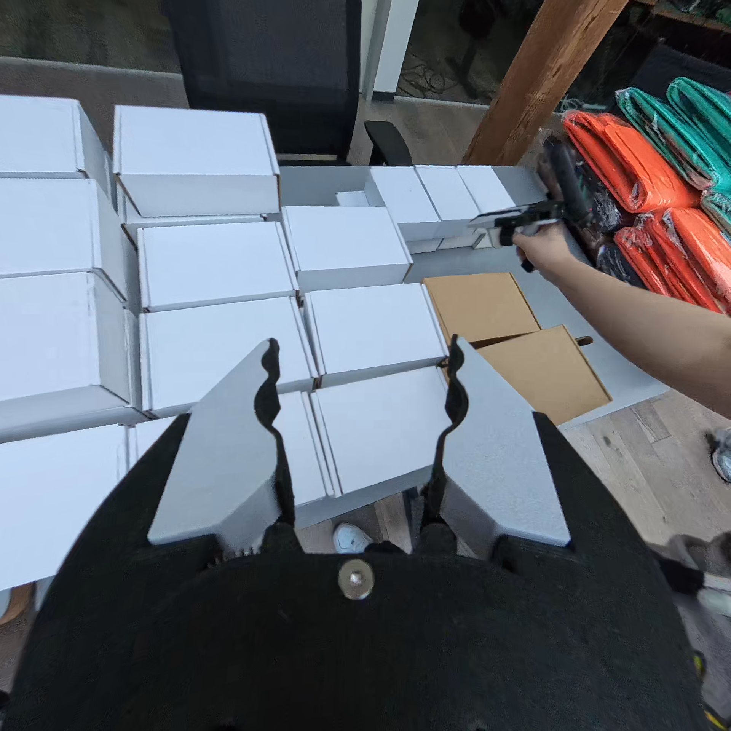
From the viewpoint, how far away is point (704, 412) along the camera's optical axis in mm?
1752

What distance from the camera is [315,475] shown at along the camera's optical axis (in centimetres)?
28.6

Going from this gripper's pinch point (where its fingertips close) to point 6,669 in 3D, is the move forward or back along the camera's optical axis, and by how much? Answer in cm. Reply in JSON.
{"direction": "forward", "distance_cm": 63.9}

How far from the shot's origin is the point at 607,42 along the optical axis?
290.6 centimetres

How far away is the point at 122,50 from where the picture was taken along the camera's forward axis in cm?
184.5

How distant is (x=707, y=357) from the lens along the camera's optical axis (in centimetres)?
34.5

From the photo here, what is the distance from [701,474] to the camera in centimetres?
157.4

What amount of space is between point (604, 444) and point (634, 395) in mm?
1030

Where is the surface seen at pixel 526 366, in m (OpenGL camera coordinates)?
(0.178, -0.001, -0.340)

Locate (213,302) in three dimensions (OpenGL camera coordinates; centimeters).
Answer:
(-16.5, 6.9, -33.3)

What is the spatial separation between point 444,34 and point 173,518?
437.3cm

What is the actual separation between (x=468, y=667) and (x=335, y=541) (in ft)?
3.818

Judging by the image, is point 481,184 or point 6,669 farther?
point 6,669

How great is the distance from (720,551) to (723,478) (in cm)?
207.4

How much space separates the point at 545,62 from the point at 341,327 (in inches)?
55.26

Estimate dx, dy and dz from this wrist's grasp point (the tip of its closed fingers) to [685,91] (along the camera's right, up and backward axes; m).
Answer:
(0.840, 0.703, -0.651)

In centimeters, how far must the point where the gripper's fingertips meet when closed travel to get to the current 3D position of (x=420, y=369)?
21.5

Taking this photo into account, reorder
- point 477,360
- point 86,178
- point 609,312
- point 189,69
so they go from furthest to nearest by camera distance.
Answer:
1. point 189,69
2. point 609,312
3. point 86,178
4. point 477,360

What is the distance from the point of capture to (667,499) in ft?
4.817

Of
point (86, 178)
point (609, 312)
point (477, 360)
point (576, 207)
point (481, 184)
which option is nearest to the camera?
point (477, 360)

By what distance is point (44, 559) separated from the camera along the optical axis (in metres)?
0.222

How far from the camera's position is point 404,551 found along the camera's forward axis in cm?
103.2

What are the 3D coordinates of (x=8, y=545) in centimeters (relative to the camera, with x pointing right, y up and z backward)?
(-25.7, -12.9, -22.0)

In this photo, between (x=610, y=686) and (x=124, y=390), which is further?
(x=124, y=390)

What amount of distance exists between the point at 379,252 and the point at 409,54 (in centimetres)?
338.0

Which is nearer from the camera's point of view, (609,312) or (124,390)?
(124,390)

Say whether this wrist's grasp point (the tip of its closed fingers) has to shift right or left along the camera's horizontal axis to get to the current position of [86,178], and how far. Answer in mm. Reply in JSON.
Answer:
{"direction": "left", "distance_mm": 272}
